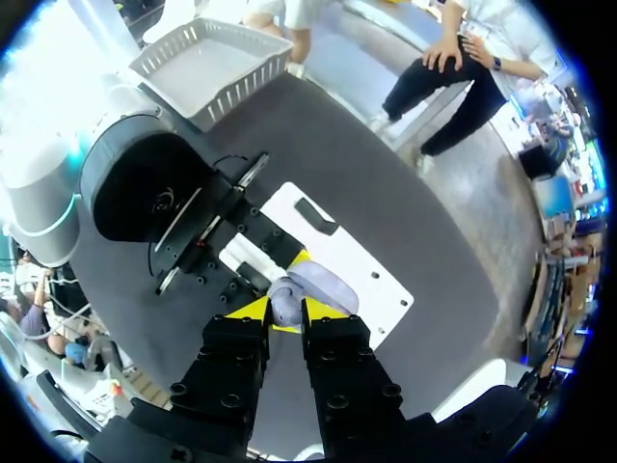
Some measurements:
**Question:** Does the surface at (466, 276) appear closer to the camera than the surface at (180, 349) in this picture?
**Answer:** No.

**Question:** Does the surface at (443, 113) appear closer to the camera than the surface at (238, 81) in this picture?
**Answer:** No.

**Question:** Does the surface at (414, 91) appear closer to the camera than the surface at (292, 146) in this picture?
**Answer:** No.

**Question:** distance from camera to the surface at (329, 204), in mm? Tell me briefly.
**Answer:** About 307 mm.

**Question:** Judging from the image, how far is the surface at (180, 349) from the surface at (414, 91), in mm? Tell me briefly.
**Answer:** That's roughly 1041 mm.

**Question:** How far is the surface at (329, 204) to the surface at (292, 146), in mm? Tell me briefly.
**Answer:** I get 110 mm.

